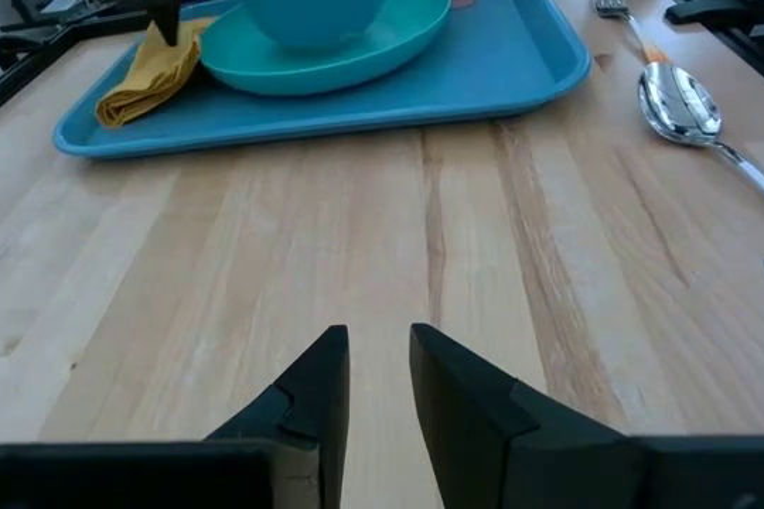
To approach the spoon seen at (682, 113) from its side facing away from the gripper, should you come in from the left or right, in the camera's view?
Answer: right
To look directly at the spoon seen at (682, 113), should a person sharing the camera's viewpoint turn right or left?
Answer: right
